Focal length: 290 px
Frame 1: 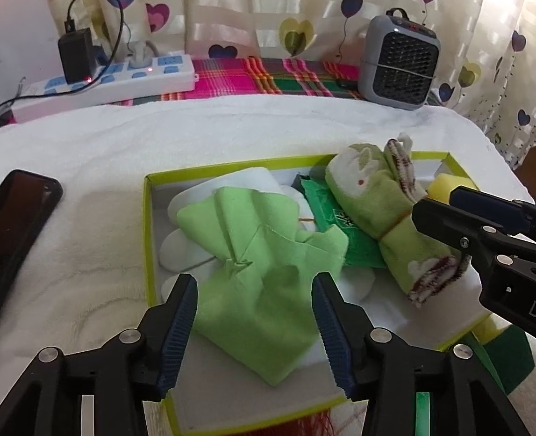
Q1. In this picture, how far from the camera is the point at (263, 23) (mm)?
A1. About 365 mm

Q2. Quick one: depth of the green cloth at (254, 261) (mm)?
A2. About 140 mm

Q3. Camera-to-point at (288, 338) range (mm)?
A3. About 133 mm

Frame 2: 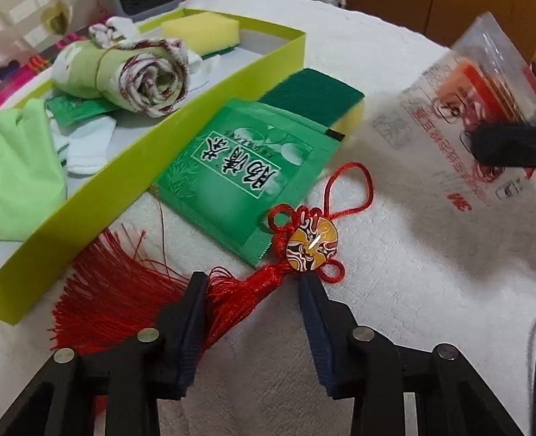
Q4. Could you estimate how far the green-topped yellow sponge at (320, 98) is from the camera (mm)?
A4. About 150 mm

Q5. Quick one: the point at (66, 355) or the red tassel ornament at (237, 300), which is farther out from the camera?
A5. The red tassel ornament at (237, 300)

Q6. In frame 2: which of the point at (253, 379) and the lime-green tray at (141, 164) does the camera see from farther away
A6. The lime-green tray at (141, 164)

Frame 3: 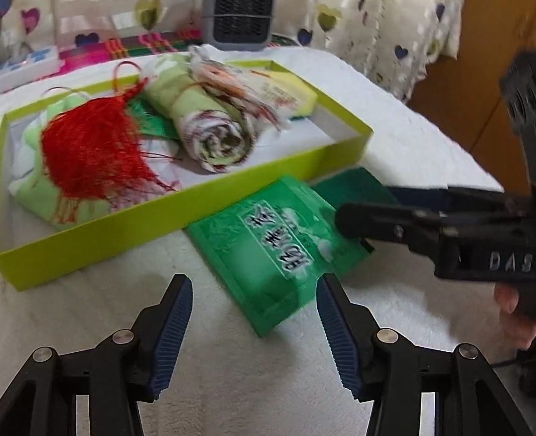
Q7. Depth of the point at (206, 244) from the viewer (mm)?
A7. About 154 mm

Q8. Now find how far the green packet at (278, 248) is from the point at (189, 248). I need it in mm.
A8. About 50 mm

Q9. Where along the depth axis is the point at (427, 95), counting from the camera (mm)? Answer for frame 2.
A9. About 102 mm

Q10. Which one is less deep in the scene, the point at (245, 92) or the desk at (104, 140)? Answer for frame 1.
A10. The desk at (104, 140)

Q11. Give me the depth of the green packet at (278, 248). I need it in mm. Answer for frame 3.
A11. About 148 mm

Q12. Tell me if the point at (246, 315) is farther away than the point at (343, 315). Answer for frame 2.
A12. Yes

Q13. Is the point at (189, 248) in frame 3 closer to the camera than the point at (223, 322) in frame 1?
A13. No

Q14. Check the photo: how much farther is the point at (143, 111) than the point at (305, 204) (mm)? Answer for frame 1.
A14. About 86 mm

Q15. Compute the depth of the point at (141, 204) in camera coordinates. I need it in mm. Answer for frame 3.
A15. About 124 mm

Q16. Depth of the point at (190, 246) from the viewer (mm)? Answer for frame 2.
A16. About 133 mm

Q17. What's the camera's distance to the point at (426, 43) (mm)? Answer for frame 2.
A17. About 285 mm

